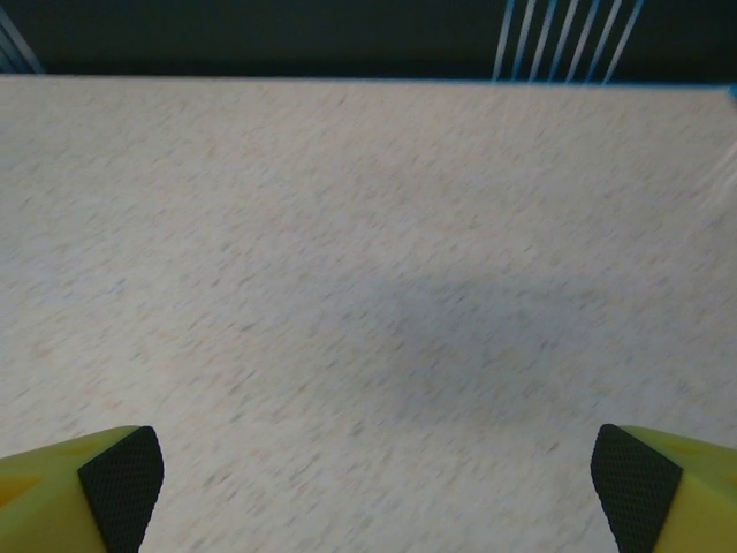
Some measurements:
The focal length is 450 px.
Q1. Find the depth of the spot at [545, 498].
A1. 24.1 cm

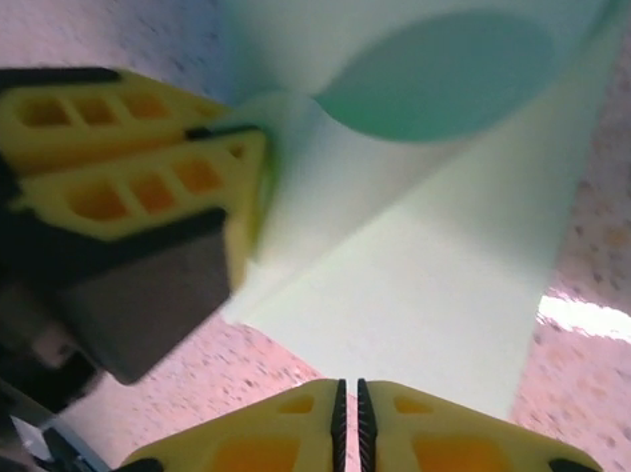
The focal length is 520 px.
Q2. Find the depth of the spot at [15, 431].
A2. 9.7 cm

